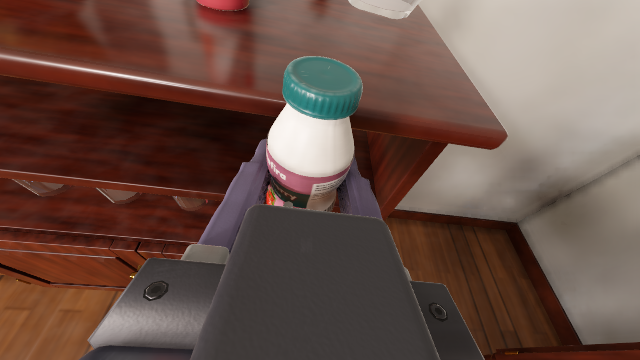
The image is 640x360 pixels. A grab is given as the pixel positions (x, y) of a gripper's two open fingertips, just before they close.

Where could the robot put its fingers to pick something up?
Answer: [[248, 153], [362, 120]]

